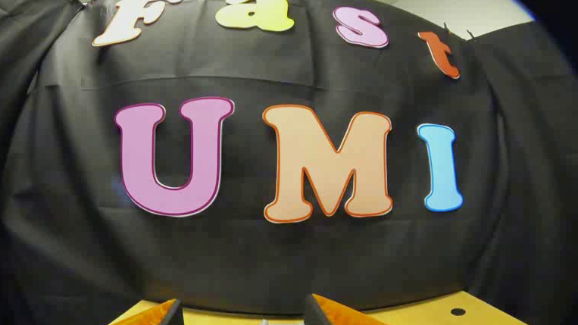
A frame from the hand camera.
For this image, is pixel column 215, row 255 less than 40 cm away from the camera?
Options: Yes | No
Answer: No
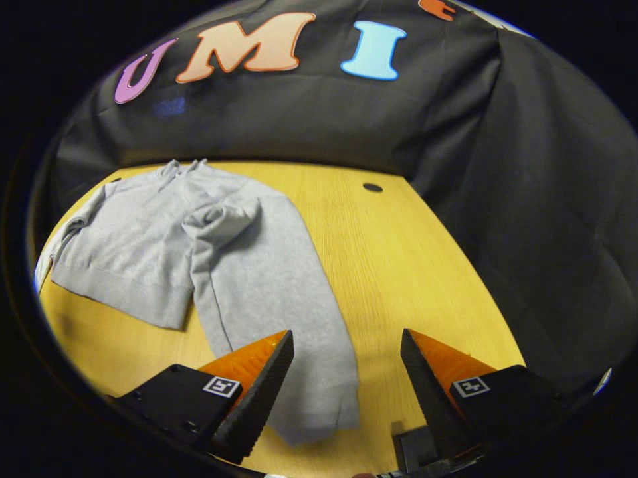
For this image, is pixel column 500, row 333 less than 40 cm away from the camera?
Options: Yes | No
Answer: Yes
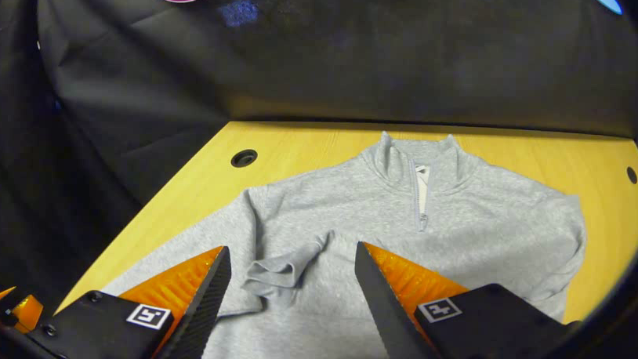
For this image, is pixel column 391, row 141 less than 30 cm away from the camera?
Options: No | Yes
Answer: No
